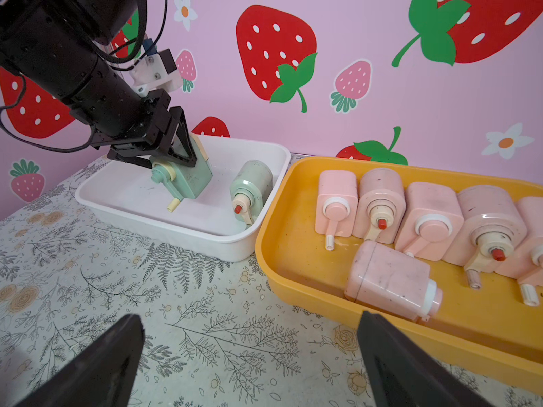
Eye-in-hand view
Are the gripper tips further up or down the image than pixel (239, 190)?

down

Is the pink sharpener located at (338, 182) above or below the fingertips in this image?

above

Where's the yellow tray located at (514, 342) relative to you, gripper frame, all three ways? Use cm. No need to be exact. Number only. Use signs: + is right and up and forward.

28, -14, 9

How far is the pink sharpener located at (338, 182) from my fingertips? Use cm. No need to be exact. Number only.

28

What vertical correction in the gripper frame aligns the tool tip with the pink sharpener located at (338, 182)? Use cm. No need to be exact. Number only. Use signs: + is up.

-4

